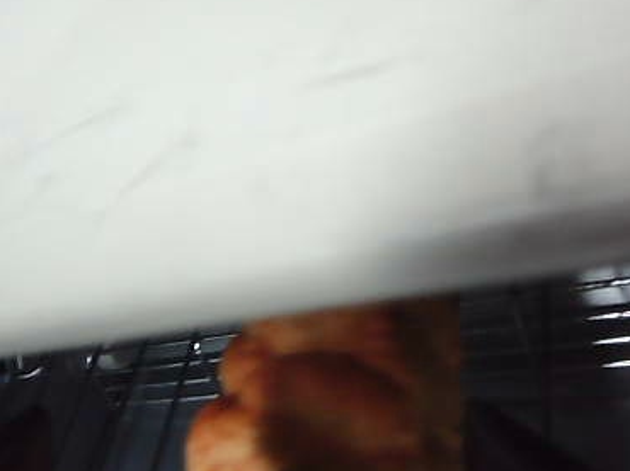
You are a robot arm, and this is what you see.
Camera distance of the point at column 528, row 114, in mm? 54 mm
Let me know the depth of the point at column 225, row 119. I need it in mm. 75 mm
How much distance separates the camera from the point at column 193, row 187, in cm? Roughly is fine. 7 cm
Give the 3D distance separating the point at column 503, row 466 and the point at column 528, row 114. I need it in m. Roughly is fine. 0.07 m
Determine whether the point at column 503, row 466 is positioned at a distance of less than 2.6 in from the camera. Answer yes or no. no
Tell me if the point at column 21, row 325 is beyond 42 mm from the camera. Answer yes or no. yes
